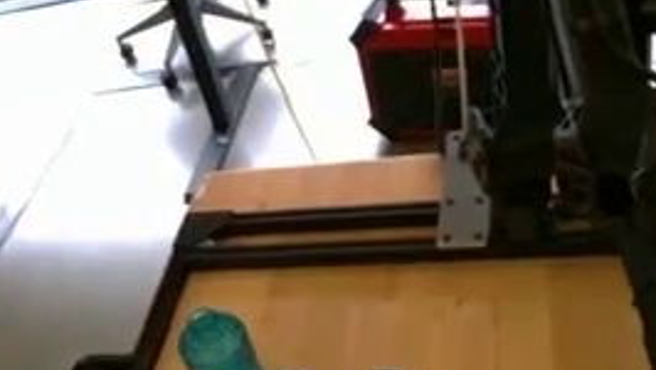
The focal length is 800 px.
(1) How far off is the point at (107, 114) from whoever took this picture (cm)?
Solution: about 288 cm
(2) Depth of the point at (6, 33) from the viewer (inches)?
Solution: about 140 in
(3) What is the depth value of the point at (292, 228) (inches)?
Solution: about 35 in
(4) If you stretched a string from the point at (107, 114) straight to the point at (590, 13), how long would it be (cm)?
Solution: about 258 cm
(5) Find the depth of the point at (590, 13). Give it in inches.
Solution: about 20 in
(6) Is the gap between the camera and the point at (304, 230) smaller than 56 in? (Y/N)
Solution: Y
